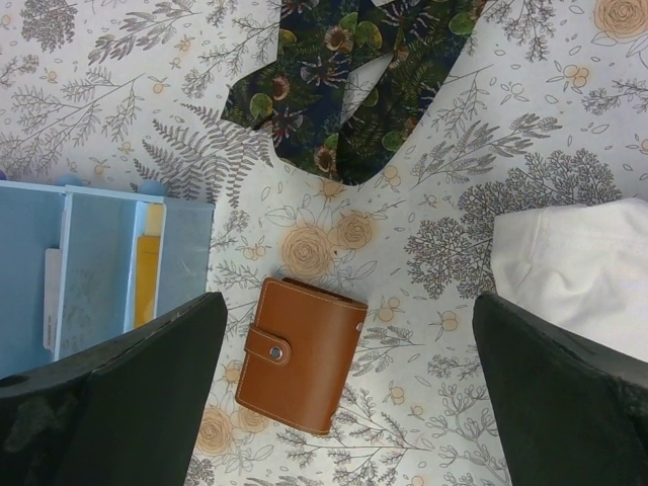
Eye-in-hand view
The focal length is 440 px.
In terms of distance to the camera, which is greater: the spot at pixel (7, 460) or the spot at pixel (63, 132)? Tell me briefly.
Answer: I'd go with the spot at pixel (63, 132).
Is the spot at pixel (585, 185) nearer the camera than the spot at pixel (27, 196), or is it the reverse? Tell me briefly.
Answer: It's the spot at pixel (585, 185).
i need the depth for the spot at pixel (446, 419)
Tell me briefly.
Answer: Roughly 0.318 metres.
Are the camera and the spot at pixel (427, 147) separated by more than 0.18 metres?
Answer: yes
